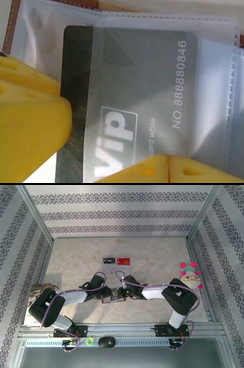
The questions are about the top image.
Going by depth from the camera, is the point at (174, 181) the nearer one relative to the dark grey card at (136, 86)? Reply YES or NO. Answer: YES.
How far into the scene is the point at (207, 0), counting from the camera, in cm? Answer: Roughly 9.2 cm.
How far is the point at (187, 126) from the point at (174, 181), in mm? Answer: Looks like 21 mm.
